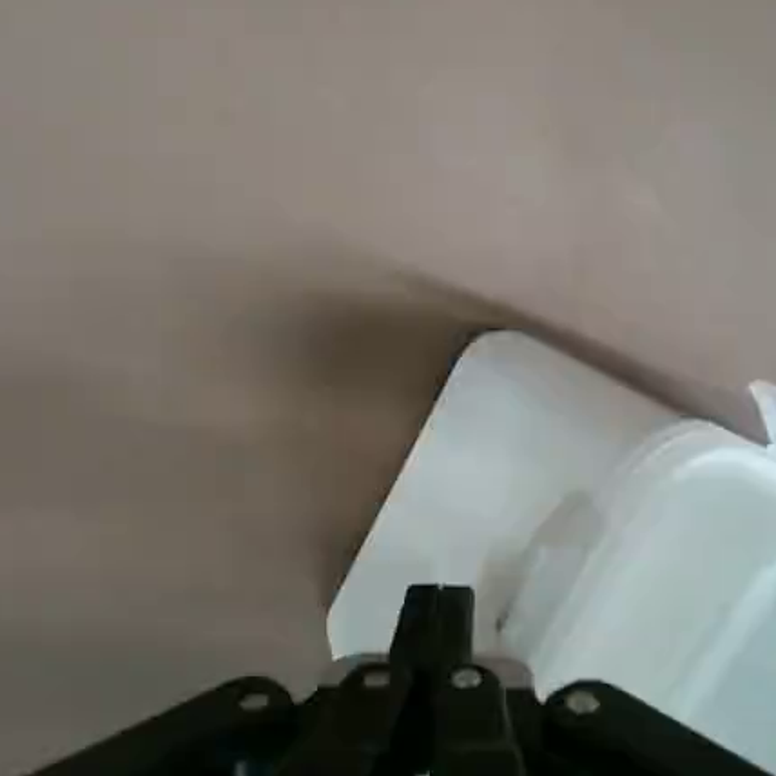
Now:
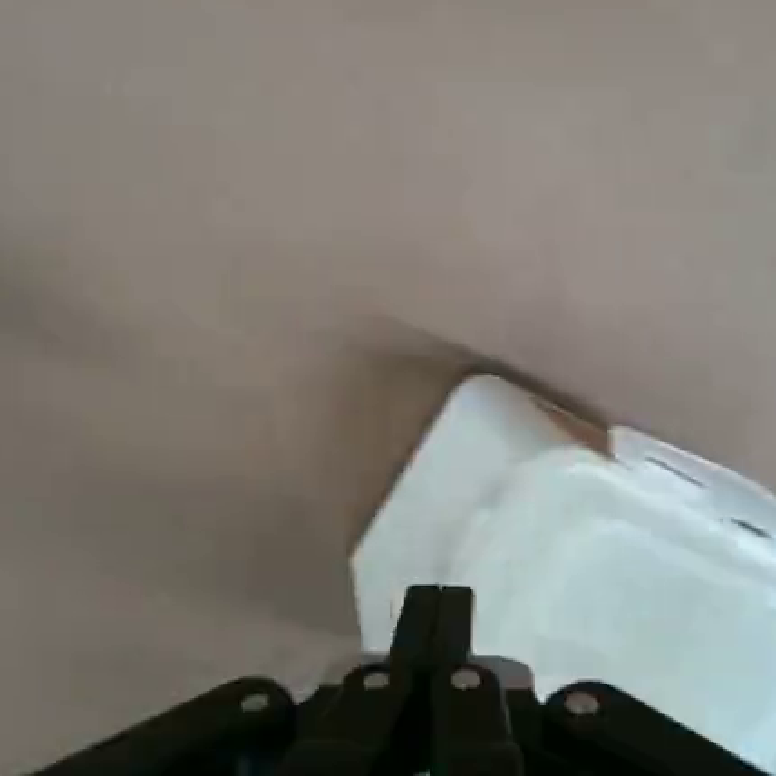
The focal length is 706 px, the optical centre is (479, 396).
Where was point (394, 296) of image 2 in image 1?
[362, 217]
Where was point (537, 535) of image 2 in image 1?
[663, 586]
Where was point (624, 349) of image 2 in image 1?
[691, 282]
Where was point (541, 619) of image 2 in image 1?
hidden
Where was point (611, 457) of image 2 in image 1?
[762, 438]
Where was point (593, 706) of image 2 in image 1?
on the gripper
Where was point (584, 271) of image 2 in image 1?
[636, 168]
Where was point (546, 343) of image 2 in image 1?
[587, 279]
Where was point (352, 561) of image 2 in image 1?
[332, 618]
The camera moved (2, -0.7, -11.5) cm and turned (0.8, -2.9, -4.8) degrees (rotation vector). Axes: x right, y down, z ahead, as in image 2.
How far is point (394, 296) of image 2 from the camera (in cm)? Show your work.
Match in image 1: (362, 217)
Lens distortion: small
With the camera's turn undone = (362, 217) rotated by (-0.8, 2.9, 4.8) degrees = (414, 221)
Shift in y = 221 - 296 = -75 px
Pixels from centre = 221 - 396 = -175 px
Depth = (focal length * move down - pixels from centre * move ahead) / shift = (706 * (-0.7) - (-175) * (-11.5)) / (-75) = (-494.2 - 2012.5) / (-75) = -2506.7 / (-75) = 33.4 cm
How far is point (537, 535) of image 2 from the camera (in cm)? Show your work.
Match in image 1: (663, 586)
Lens distortion: small
With the camera's turn undone = (663, 586) rotated by (-0.8, 2.9, 4.8) degrees = (685, 616)
Shift in x = 685 - 537 = 148 px
Pixels from centre = 685 - 479 = 206 px
Depth = (focal length * move right - pixels from centre * move ahead) / shift = (706 * 2 - 206 * (-11.5)) / 148 = (1412 - (-2369)) / 148 = 3781 / 148 = 25.5 cm
